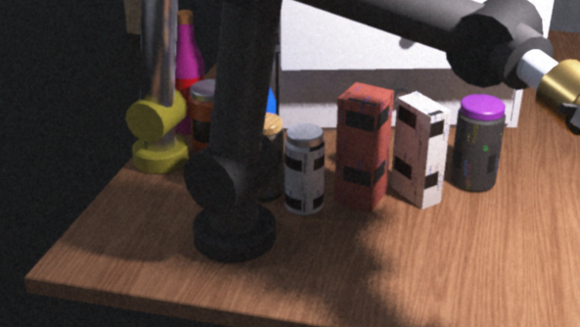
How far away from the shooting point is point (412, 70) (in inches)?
55.48

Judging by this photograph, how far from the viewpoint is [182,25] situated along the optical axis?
1.374 m

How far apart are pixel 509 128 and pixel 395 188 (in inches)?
13.48

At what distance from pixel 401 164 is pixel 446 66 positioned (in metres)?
0.192

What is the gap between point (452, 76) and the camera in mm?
1420

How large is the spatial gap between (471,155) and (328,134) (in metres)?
0.319

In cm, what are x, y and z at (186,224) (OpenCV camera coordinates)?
(-16.2, 9.6, 121.0)

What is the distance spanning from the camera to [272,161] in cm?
111.1

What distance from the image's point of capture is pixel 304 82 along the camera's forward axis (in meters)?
1.412

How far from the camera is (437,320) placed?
39.92 inches

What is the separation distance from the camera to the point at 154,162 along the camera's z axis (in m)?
1.325

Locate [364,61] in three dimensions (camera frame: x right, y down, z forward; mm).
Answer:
(126, -173, 1281)

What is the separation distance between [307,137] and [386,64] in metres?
0.226

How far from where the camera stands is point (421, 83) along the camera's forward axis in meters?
1.425
